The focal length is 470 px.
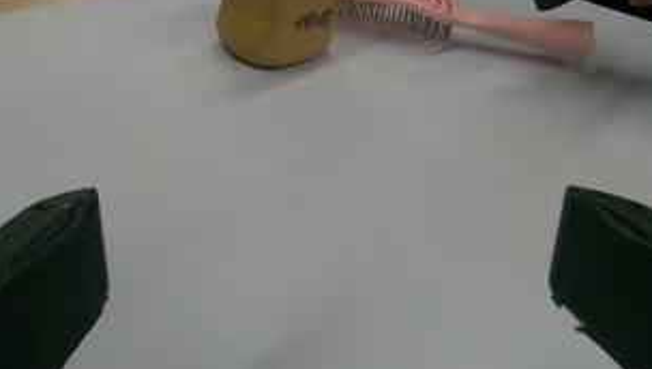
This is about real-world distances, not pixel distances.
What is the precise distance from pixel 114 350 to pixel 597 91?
1.231ft

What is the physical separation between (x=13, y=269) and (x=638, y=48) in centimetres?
54.6

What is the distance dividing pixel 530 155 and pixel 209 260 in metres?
0.200

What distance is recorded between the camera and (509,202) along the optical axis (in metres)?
0.245

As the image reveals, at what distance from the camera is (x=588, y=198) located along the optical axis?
85 millimetres

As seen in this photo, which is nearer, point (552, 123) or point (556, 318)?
point (556, 318)

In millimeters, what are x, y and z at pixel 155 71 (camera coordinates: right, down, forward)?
(-109, -72, 286)

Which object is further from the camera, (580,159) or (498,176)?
(580,159)

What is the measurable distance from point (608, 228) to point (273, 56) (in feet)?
0.828

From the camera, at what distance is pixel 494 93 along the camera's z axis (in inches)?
13.42

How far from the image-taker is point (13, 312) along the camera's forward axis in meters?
0.058

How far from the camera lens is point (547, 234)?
23.1cm

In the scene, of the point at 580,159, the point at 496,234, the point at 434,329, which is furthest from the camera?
the point at 580,159

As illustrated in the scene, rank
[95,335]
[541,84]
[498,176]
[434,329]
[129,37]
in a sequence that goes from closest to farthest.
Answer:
[95,335]
[434,329]
[498,176]
[129,37]
[541,84]

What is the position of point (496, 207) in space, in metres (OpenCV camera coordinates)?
(0.084, 0.011, 0.240)

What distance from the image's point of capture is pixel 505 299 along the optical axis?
19.4 cm

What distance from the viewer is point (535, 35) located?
15.00 inches

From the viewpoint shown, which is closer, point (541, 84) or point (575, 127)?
point (575, 127)

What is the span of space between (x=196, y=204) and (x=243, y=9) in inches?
5.89

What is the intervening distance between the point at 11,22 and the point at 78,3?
0.059m

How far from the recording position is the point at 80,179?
7.91 inches

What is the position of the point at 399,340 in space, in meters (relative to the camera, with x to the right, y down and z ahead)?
(0.026, 0.056, 0.170)

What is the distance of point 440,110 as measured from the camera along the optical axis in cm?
30.7
